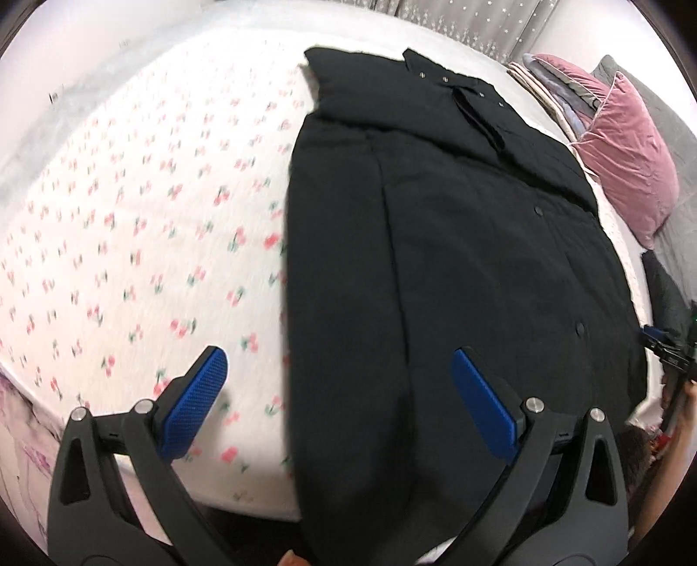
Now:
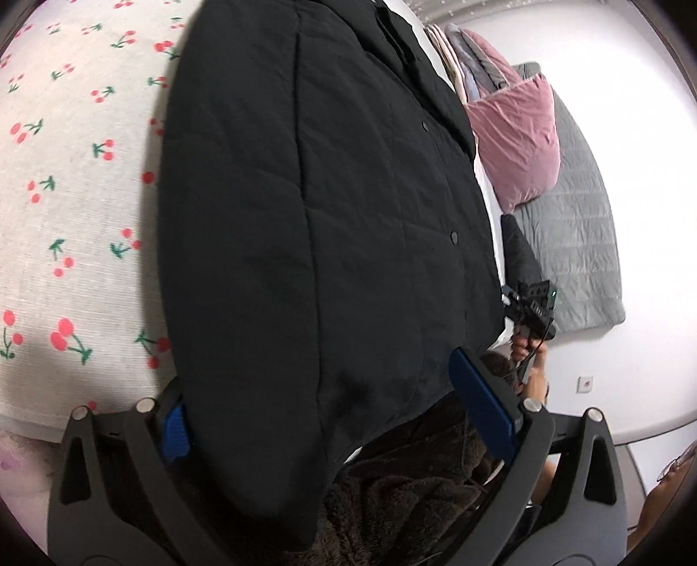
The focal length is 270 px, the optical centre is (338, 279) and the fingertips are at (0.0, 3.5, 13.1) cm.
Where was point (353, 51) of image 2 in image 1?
[440, 178]
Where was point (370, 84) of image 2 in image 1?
[465, 210]
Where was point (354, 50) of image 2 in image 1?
[441, 177]
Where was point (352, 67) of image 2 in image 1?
[442, 201]
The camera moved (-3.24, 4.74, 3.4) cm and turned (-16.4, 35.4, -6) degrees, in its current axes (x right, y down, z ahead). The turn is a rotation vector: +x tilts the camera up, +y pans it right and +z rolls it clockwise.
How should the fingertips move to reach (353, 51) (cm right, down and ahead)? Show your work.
Match in image 1: (440, 178)
Lens distortion: too large to triangulate
Depth ≈ 17.8 cm
Right of the camera ≈ 1.4 cm
Down from the camera ≈ -20.6 cm
From the fingertips = (right, down, depth) − fingertips = (1.4, -20.6, 17.8) − (0.0, 3.5, 13.1) = (1.4, -24.1, 4.7) cm
Between the fingers? no
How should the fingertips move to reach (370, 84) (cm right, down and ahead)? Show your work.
Match in image 1: (465, 210)
Lens distortion: too large to triangulate
Depth ≈ 18.7 cm
Right of the camera ≈ 2.8 cm
Down from the camera ≈ -16.8 cm
From the fingertips = (right, down, depth) − fingertips = (2.8, -16.8, 18.7) − (0.0, 3.5, 13.1) = (2.8, -20.3, 5.6) cm
Between the fingers? no
